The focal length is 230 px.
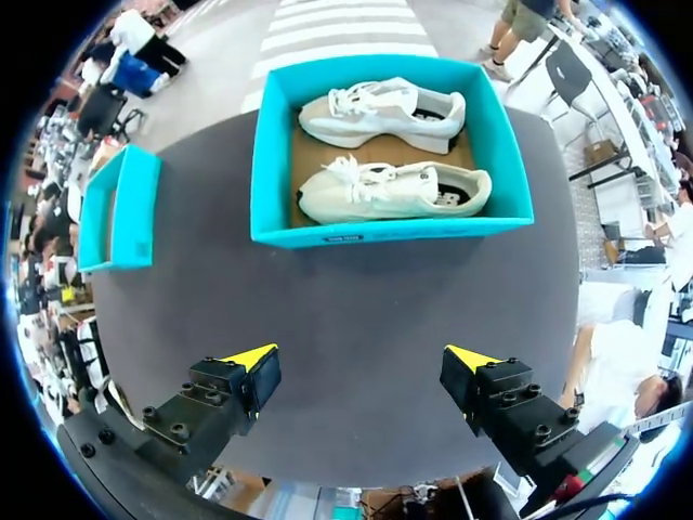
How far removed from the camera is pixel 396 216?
1.013 feet

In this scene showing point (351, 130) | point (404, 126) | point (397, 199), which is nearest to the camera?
point (397, 199)

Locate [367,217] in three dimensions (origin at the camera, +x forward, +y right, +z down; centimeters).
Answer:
(31.7, 0.8, -7.0)

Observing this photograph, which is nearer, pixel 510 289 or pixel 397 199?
pixel 397 199

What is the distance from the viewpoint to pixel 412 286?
0.388m

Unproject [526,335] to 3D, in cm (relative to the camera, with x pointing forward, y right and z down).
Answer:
(38.3, 35.7, 14.9)

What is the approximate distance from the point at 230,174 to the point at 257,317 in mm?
299

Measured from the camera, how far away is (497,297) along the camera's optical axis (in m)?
0.384

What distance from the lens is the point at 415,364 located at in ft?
1.277

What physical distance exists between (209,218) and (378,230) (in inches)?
14.47

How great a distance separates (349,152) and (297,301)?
0.944 feet

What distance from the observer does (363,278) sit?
1.277 feet

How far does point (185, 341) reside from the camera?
0.400m

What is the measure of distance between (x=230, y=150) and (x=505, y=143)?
53.1cm

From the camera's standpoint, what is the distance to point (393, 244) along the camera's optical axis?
0.387m

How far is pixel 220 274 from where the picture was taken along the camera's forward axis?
395 mm

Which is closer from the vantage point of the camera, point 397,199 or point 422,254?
point 397,199

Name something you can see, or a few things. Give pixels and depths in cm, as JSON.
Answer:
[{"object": "back shoe", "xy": [380, 108], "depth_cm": 27.6}]
